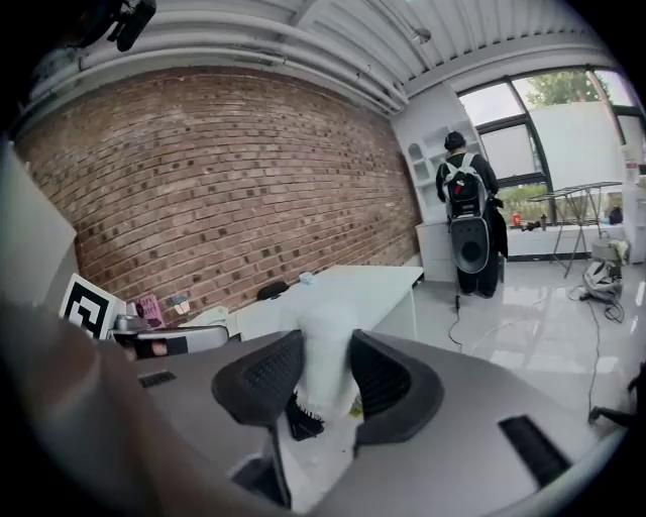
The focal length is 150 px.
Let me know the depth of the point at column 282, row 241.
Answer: Close to 34.7in.
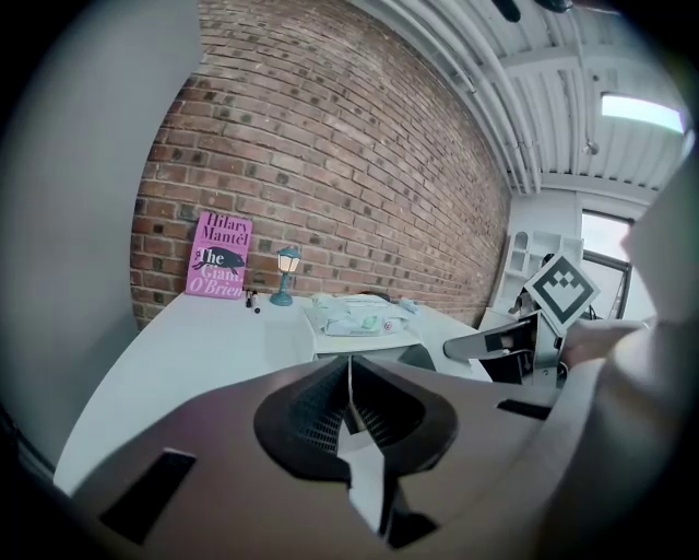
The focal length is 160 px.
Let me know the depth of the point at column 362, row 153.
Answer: Close to 23.3in.
